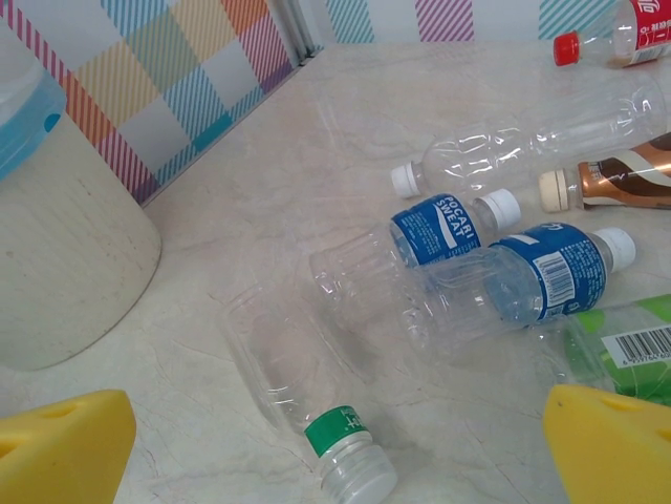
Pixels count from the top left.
Question: gripper has to go left to reach the blue-labelled Pocari Sweat bottle located at <451, 225>? Write 1 for yes and 0 for no.
Answer: 0

Question: Tell me how much farther the gripper must advance to line up with the blue-labelled Pocari Sweat bottle located at <451, 225>.
Answer: 7.8 inches.

